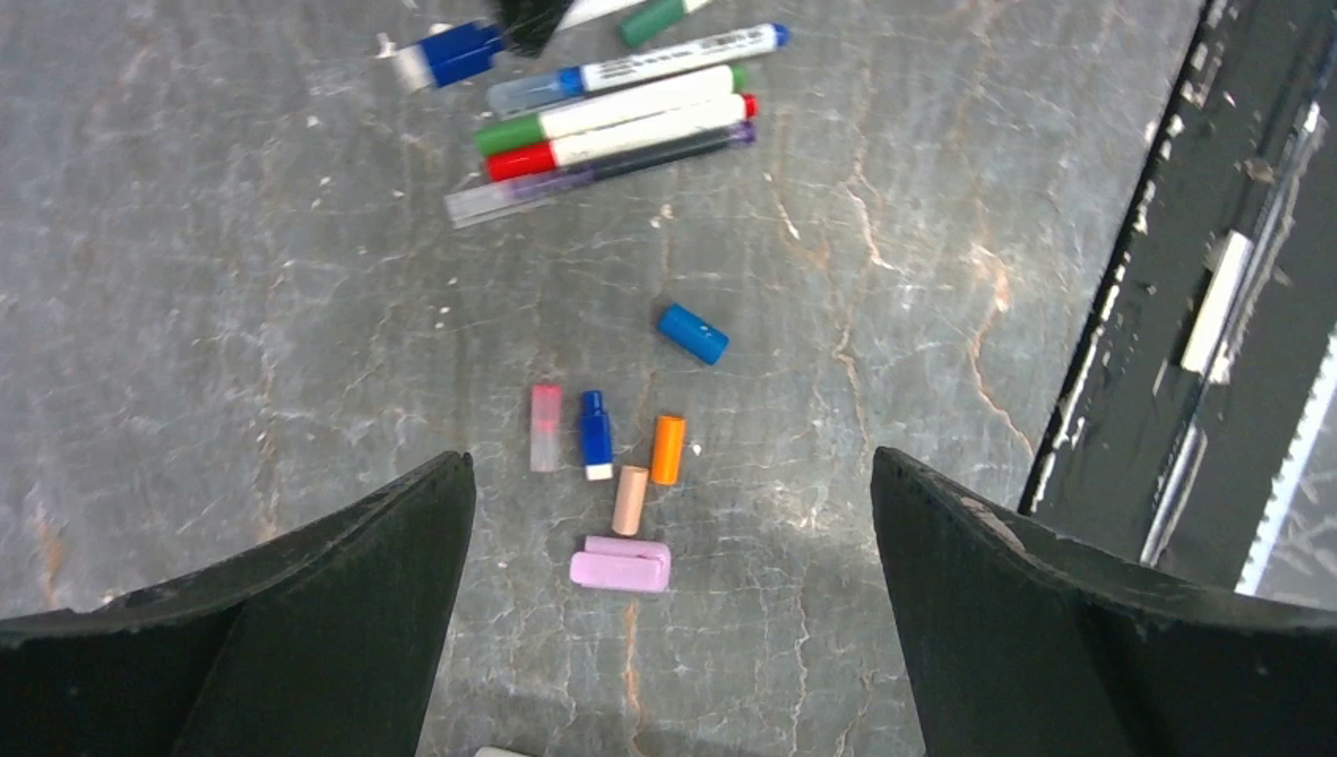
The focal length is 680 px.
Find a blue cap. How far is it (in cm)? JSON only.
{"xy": [461, 48], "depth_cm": 23.7}
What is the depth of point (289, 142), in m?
0.30
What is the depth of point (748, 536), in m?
0.33
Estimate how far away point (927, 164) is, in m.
0.32
